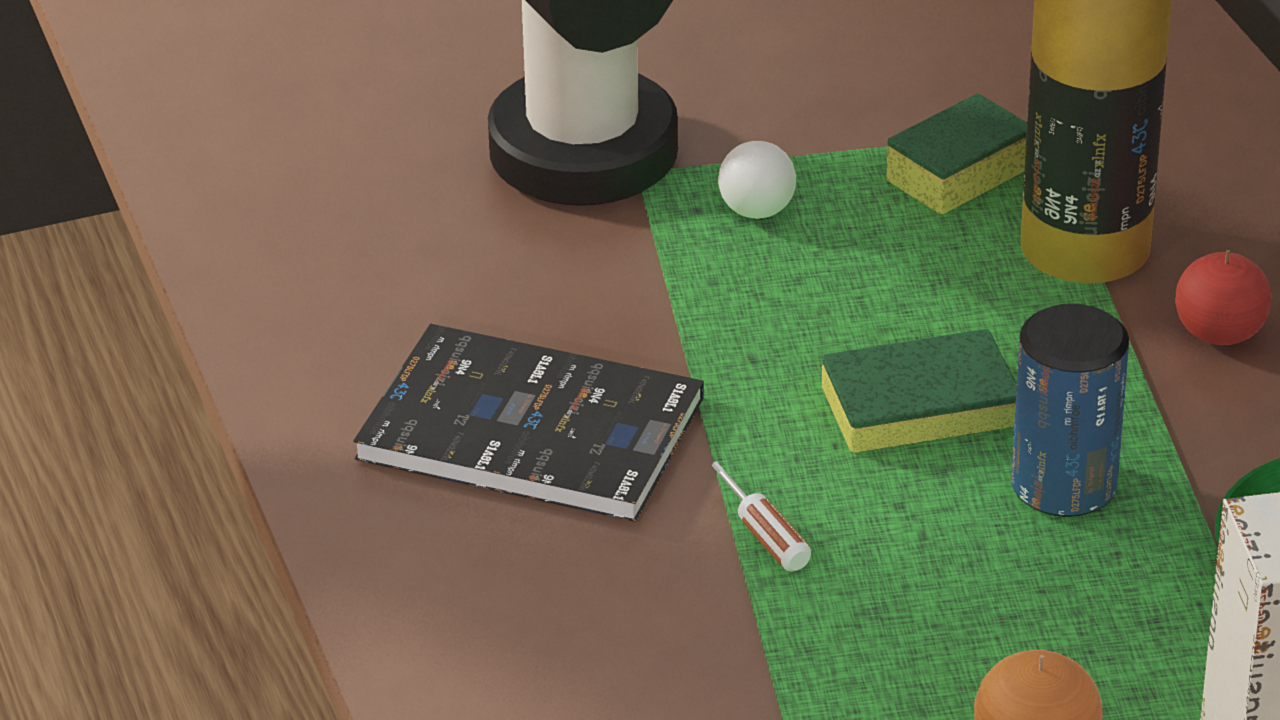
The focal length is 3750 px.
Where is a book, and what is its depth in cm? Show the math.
Location: (530, 421)
Opposite edges: (387, 388), (673, 452)
Size in the image = √((673 - 387)² + (452 - 388)²) = 293 px
True size ≈ 19.2 cm
Depth = focal length × true size / size in the image = 3750 × 19.2 / 293 = 245.7 cm
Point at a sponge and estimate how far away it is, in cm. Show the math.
Location: (919, 390)
Opposite edges: (830, 405), (1012, 375)
Size in the image = √((1012 - 830)² + (405 - 375)²) = 184 px
True size ≈ 11.8 cm
Depth = focal length × true size / size in the image = 3750 × 11.8 / 184 = 240.5 cm
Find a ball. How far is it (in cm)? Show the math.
Location: (757, 179)
Opposite edges: (719, 179), (795, 179)
Size in the image = 795 - 719 = 76 px
True size ≈ 5.2 cm
Depth = focal length × true size / size in the image = 3750 × 5.2 / 76 = 256.6 cm
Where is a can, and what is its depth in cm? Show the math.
Location: (1069, 409)
Opposite edges: (1063, 516), (1076, 304)
Size in the image = √((1076 - 1063)² + (516 - 304)²) = 212 px
True size ≈ 13.4 cm
Depth = focal length × true size / size in the image = 3750 × 13.4 / 212 = 237.0 cm
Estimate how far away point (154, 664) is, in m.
3.326
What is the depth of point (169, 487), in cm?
351.9
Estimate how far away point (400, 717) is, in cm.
219.4
